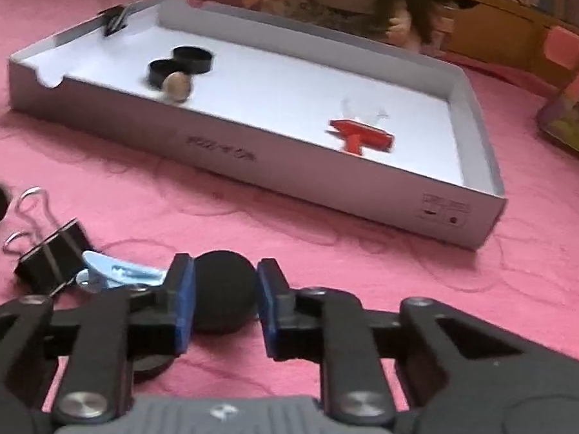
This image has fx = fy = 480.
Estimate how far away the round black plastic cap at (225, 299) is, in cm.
16.6
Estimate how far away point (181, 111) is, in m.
0.247
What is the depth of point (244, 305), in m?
0.156
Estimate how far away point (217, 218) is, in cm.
23.1
